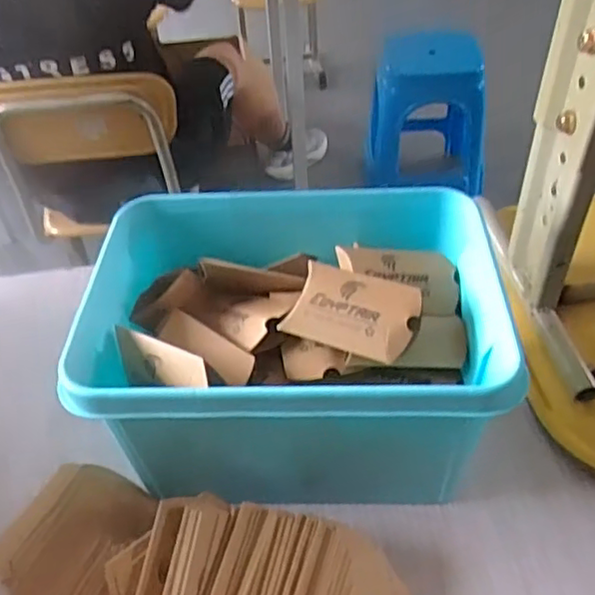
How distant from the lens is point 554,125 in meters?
0.471

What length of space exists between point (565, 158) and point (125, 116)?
32.51 inches

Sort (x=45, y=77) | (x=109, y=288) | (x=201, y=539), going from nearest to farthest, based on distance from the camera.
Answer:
(x=201, y=539), (x=109, y=288), (x=45, y=77)

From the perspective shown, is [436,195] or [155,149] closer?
[436,195]

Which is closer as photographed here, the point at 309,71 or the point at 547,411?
the point at 547,411

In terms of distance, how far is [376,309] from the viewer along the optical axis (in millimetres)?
404

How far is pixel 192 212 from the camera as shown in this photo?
19.41 inches

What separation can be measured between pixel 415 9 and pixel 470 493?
6.946ft

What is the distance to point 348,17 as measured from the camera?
95.55 inches

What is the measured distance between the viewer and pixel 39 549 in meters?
0.427

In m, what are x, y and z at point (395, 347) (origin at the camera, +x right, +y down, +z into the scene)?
(0.062, 0.032, 0.392)

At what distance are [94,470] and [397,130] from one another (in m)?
1.439

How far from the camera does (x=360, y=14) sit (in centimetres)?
237.1

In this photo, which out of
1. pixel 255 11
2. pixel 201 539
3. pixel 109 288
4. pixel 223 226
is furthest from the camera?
pixel 255 11

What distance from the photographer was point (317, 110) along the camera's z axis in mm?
2638

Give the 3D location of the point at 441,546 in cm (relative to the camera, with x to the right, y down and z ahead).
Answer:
(10.2, 17.7, 44.3)

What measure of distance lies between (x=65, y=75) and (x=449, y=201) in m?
0.806

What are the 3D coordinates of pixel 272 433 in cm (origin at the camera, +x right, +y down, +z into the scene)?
(-1.9, 10.1, 46.1)

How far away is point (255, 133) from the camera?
6.158 feet

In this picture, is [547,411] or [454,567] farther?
[547,411]

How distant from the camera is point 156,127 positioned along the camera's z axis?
3.623 feet

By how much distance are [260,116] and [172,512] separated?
1581mm

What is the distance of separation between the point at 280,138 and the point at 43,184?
0.848 m
